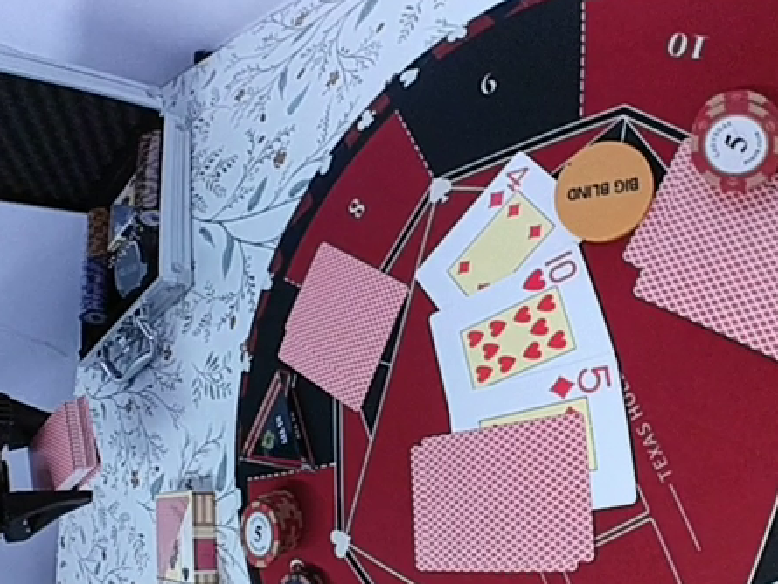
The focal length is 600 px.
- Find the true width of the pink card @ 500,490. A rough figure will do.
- about 0.07 m
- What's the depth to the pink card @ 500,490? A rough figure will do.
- about 0.26 m
